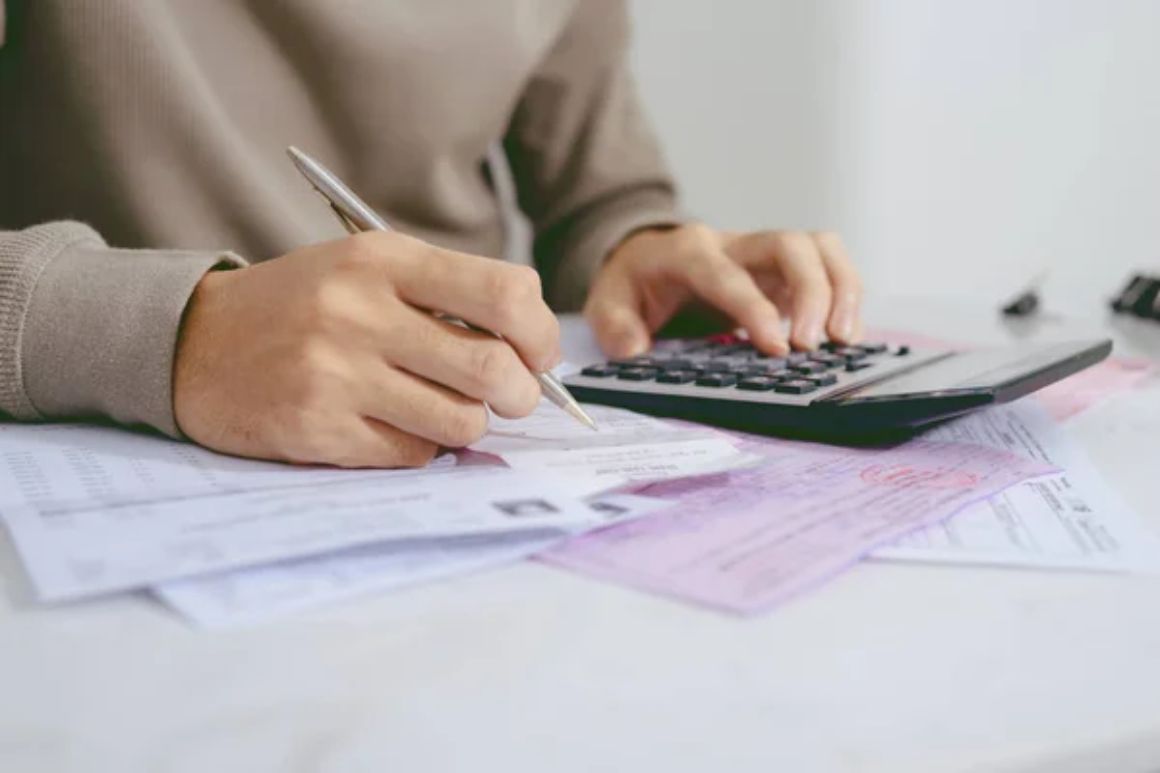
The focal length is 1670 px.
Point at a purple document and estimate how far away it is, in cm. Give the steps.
Position in the image: (787, 520)
Edge pixels: (544, 559), (1046, 466)
Span in the image = √((1046 - 544)² + (559 - 466)²) = 511 px
True span ≈ 13.6 cm
Distance = focal length · true span / span in the image = 1670 · 13.6 / 511 = 44.4 cm
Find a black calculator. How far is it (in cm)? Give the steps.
Position in the image: (824, 383)
Edge pixels: (569, 387), (1110, 352)
Span in the image = √((1110 - 569)² + (387 - 352)²) = 542 px
True span ≈ 17.9 cm
Distance = focal length · true span / span in the image = 1670 · 17.9 / 542 = 55.2 cm
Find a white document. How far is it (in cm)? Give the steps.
Position in the image: (366, 572)
Edge pixels: (173, 607), (667, 503)
Span in the image = √((667 - 173)² + (607 - 503)²) = 505 px
True span ≈ 12.3 cm
Distance = focal length · true span / span in the image = 1670 · 12.3 / 505 = 40.7 cm
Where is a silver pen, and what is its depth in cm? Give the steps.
Position in the image: (372, 219)
Edge pixels: (287, 149), (592, 428)
Span in the image = √((592 - 287)² + (428 - 149)²) = 413 px
True span ≈ 13.1 cm
Distance = focal length · true span / span in the image = 1670 · 13.1 / 413 = 53.0 cm
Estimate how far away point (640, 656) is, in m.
0.378
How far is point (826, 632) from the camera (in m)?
0.388
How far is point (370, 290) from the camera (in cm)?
48.8
